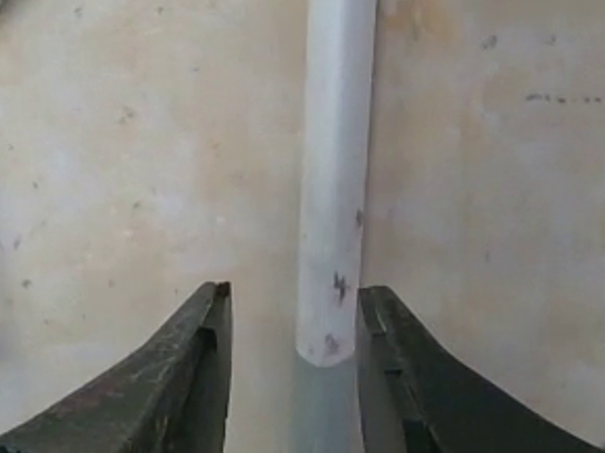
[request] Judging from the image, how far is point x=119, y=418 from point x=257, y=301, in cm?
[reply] 9.3
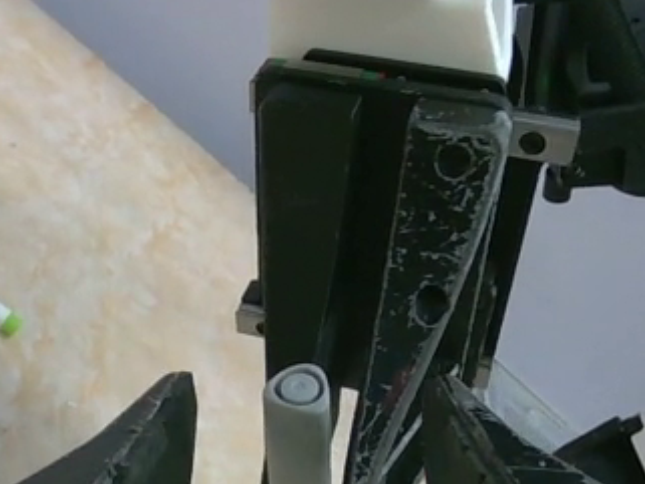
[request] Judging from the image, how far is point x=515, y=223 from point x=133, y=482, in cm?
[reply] 13.8
